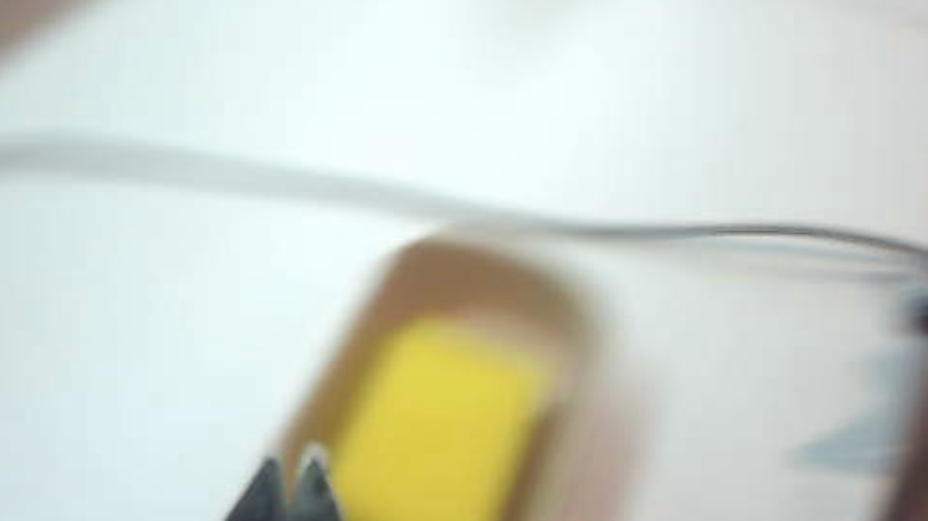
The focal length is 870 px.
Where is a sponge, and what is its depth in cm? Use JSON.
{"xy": [442, 420], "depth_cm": 38.5}
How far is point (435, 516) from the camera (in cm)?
35.4
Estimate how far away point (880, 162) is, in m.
0.541
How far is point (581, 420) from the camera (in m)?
0.421
